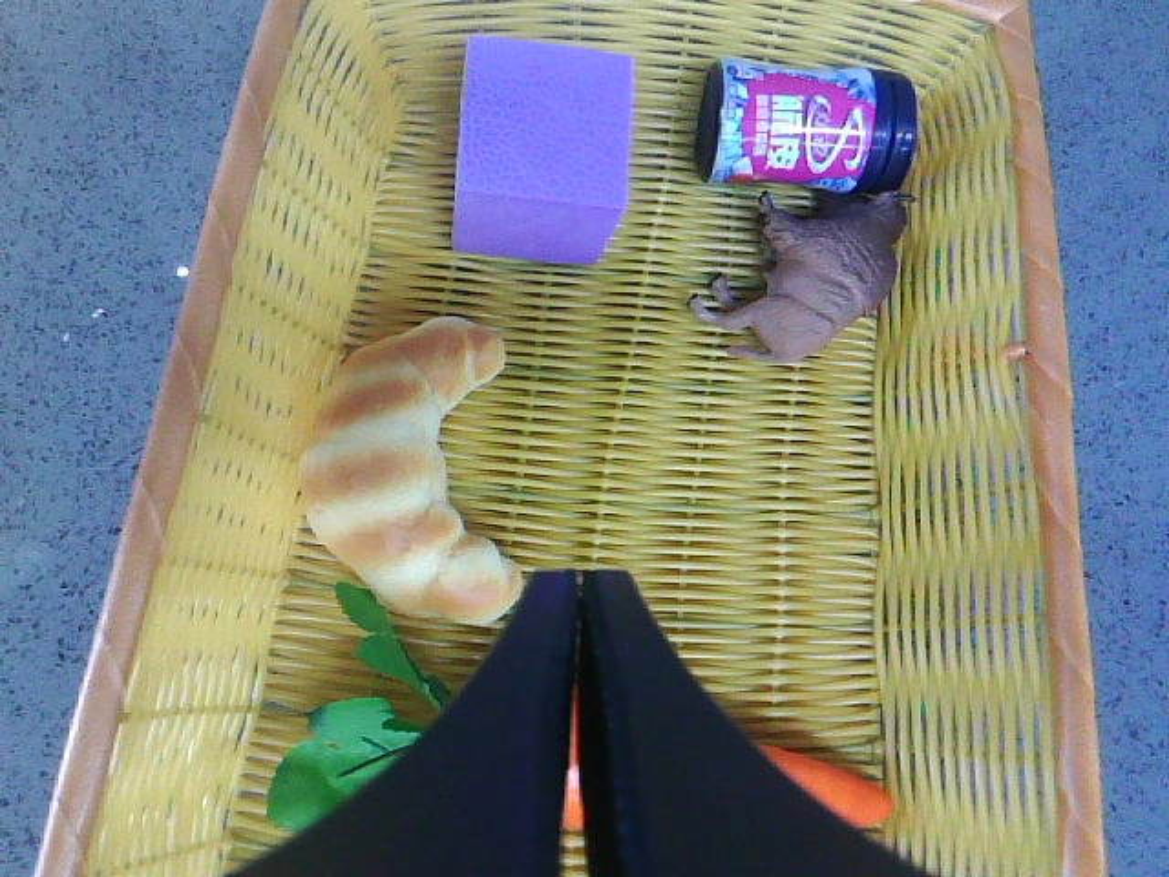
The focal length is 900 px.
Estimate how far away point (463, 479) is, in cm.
33.7
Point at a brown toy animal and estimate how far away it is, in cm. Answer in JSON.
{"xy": [830, 264], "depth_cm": 34.7}
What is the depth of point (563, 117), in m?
0.32
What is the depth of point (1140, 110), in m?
0.42
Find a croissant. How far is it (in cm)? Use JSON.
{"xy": [379, 510], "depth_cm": 29.6}
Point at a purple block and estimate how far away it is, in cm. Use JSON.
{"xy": [545, 123], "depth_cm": 31.7}
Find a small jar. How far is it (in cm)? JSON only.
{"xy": [822, 128], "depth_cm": 34.9}
